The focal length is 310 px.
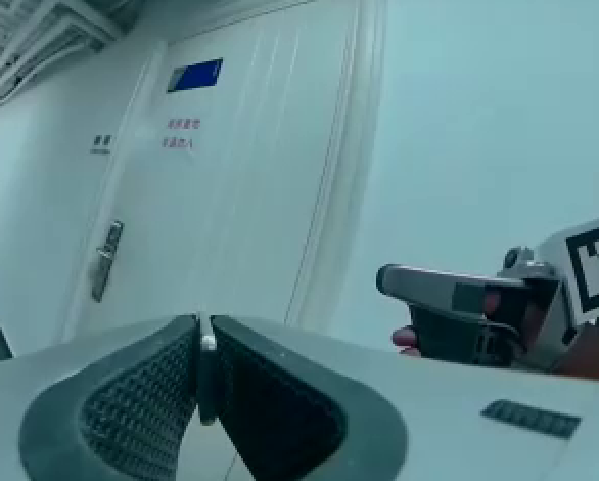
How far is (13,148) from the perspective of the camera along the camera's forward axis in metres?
2.213

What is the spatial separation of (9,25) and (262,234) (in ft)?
10.863

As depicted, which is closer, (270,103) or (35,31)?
(270,103)

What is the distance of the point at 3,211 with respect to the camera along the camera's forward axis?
77.78 inches

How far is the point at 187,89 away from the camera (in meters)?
1.049

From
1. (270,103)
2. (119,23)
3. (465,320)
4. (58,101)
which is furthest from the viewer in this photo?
(58,101)

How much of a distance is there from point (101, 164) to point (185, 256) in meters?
0.774

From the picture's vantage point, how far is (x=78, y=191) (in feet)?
4.270

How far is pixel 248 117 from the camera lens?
898 mm

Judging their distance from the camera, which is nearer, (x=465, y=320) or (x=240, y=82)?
(x=465, y=320)

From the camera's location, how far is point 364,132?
0.734m

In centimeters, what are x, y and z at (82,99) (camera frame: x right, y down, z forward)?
(-137.1, -88.9, 151.5)

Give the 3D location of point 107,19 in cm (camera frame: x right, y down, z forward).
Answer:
(-108.7, -131.4, 128.7)

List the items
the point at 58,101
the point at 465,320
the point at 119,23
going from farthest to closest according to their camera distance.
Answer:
1. the point at 58,101
2. the point at 119,23
3. the point at 465,320

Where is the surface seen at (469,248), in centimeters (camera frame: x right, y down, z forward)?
(33.4, 2.5, 62.4)

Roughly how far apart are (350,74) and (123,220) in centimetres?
98.0

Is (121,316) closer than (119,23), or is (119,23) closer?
(121,316)

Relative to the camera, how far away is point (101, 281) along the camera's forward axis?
1.092 meters

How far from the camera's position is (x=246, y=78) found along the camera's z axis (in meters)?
0.924

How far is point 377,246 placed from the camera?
700 millimetres

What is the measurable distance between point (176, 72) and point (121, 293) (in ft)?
3.091

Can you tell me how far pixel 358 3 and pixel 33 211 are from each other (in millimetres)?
2202

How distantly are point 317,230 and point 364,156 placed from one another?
0.204m
